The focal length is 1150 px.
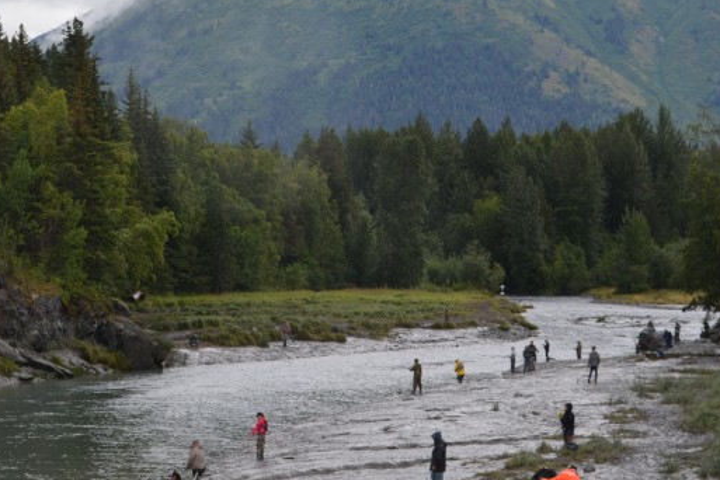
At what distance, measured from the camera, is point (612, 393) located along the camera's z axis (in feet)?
211

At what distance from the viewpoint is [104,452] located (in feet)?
153

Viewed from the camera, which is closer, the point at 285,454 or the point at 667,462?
the point at 667,462

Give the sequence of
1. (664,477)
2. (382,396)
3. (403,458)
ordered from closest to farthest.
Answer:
(664,477) → (403,458) → (382,396)

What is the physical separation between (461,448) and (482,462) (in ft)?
13.2

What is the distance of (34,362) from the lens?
7895cm

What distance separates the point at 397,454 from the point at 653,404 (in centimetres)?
1833

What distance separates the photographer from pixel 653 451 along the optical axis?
4234 cm

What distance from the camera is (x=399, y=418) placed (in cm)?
5621

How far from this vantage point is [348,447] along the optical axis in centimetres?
4776

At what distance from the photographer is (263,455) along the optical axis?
150 feet

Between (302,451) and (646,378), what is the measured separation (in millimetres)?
32135

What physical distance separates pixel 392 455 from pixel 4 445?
16.5 metres

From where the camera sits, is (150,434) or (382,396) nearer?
(150,434)

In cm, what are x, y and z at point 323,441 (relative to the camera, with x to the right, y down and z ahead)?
(-158, 859, 4964)

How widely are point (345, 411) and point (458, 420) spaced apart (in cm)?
775

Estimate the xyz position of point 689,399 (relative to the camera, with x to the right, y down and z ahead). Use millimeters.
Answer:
(16320, 7861, 58087)

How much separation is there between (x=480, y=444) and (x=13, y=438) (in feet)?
66.4

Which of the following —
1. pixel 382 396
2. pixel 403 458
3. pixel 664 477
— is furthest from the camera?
pixel 382 396

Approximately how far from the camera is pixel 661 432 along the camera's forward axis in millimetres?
47259

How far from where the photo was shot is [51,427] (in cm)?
5379

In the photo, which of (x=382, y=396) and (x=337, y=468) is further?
(x=382, y=396)

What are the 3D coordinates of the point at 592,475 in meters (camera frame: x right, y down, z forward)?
(7.45, 7.51, 37.57)
